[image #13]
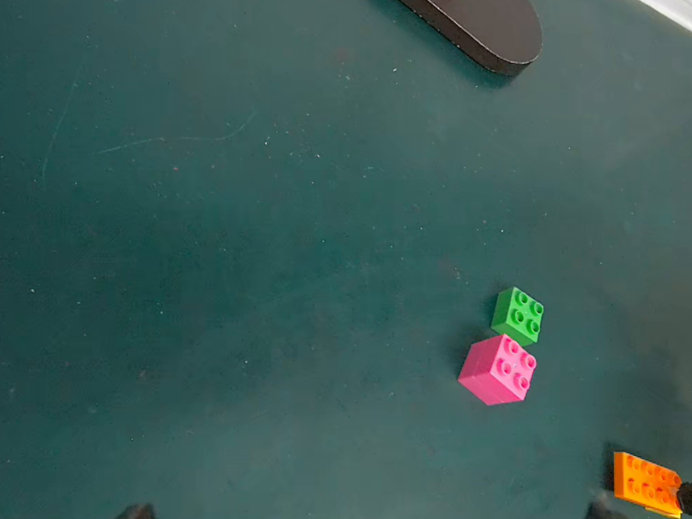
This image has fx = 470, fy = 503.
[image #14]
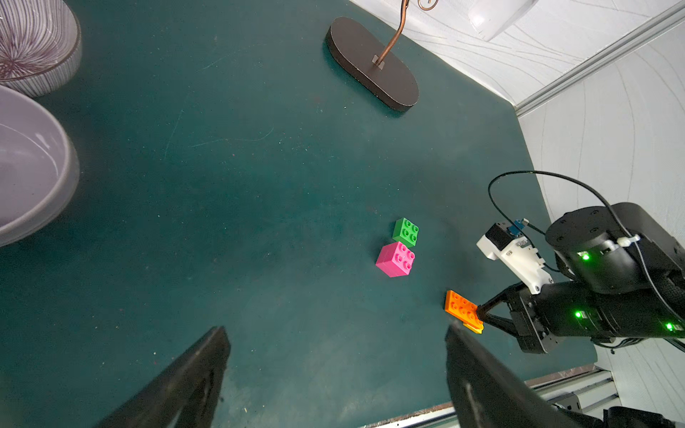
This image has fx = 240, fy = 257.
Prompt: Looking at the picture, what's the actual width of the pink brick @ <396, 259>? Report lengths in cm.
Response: approx. 4 cm

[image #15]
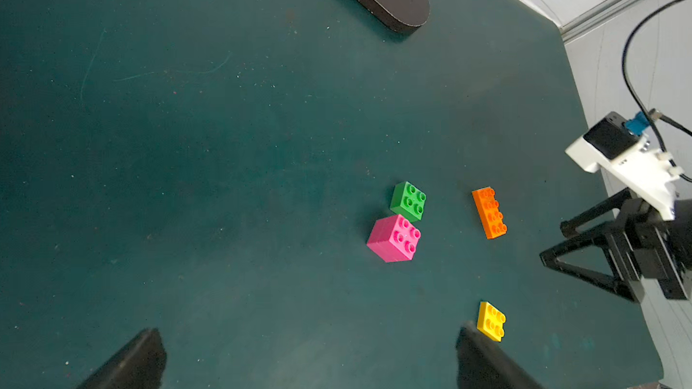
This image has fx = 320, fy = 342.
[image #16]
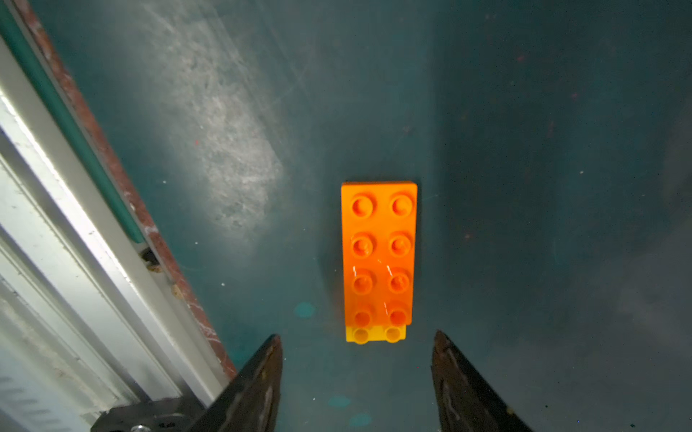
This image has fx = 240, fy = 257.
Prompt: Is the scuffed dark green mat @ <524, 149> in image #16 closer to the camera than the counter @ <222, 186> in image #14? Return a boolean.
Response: true

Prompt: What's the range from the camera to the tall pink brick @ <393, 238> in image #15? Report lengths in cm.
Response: approx. 31 cm

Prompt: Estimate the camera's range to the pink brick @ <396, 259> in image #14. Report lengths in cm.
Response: approx. 32 cm

